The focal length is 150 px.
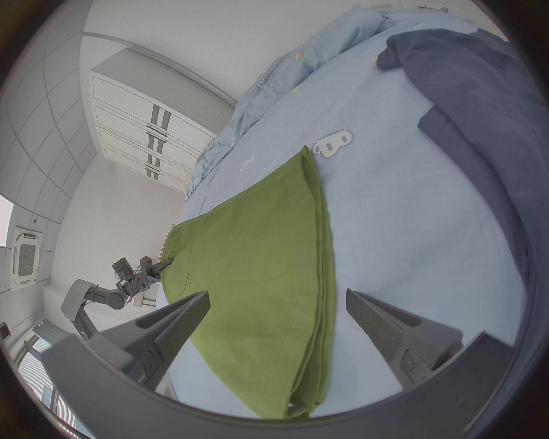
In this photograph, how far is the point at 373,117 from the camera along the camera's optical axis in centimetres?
12.1

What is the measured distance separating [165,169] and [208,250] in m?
2.100

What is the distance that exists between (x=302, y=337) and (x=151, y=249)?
3.768 metres

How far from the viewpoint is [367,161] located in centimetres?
11.5

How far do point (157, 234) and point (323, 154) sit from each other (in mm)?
3736

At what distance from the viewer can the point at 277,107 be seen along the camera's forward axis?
1.145ft

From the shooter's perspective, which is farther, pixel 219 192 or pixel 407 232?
pixel 219 192

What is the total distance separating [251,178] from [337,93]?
0.706 feet

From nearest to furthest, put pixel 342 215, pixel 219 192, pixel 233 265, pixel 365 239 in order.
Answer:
pixel 365 239, pixel 342 215, pixel 233 265, pixel 219 192

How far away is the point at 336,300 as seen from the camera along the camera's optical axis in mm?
95

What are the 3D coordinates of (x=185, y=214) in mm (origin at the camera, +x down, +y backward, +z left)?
(-37, -888, 577)

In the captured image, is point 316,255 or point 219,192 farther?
point 219,192

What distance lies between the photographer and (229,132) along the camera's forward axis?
0.541 metres

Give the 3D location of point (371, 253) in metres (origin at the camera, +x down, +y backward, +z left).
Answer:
(0.024, -0.090, -0.068)

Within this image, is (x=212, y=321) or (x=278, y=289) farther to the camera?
(x=212, y=321)

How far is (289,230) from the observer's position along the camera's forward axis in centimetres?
14.9

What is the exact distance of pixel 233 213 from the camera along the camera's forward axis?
23.0 cm

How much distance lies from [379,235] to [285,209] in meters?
0.098

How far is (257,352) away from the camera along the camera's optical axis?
0.355ft

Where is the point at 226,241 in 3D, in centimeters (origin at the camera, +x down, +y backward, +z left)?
(3.4, -22.5, 7.3)

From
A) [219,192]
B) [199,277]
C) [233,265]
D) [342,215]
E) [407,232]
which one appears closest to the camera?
[407,232]

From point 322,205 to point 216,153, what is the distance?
68.9cm

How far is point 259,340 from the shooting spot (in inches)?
4.51
